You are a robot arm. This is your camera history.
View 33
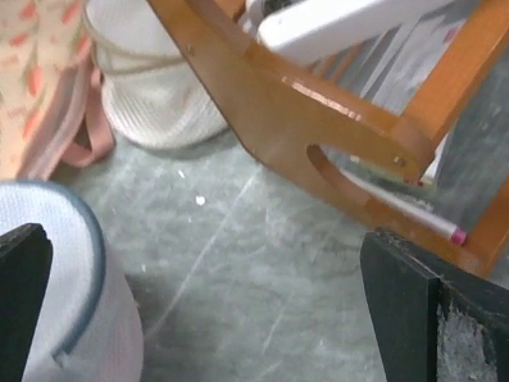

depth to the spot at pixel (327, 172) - 35 centimeters
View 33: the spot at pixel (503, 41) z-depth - 25 centimeters
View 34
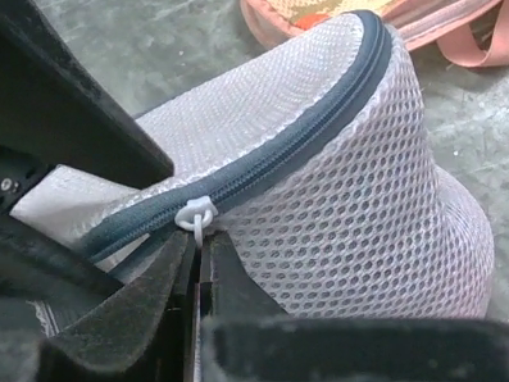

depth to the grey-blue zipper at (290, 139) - 14 centimeters
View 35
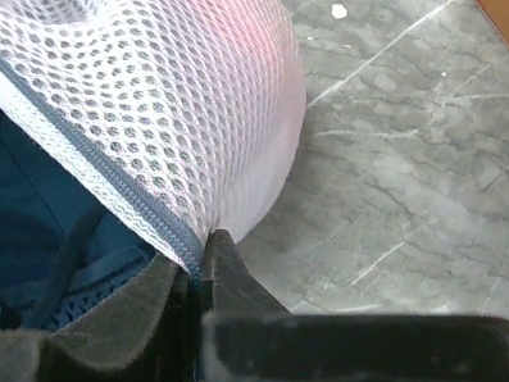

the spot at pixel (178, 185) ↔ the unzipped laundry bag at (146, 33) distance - 4 centimeters
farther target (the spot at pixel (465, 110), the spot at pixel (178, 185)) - the spot at pixel (465, 110)
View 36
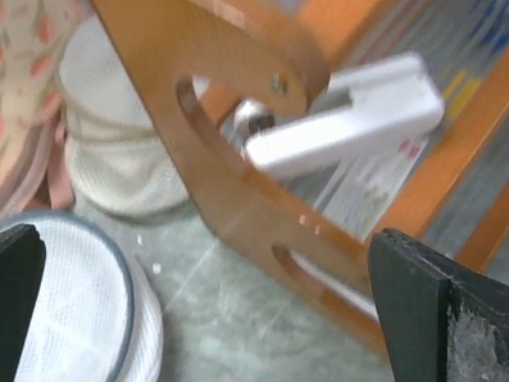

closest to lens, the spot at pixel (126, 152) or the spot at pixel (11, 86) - the spot at pixel (126, 152)
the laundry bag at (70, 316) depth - 42 centimeters
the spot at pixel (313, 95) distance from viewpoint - 16 centimeters
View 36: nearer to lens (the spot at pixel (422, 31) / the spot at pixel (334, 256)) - the spot at pixel (334, 256)
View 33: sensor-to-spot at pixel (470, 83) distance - 24 centimeters
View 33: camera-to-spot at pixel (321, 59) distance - 27 centimeters
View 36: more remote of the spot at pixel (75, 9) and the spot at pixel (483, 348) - the spot at pixel (75, 9)
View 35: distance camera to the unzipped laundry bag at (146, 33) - 14 centimeters
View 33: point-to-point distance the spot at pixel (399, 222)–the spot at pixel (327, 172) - 6 centimeters
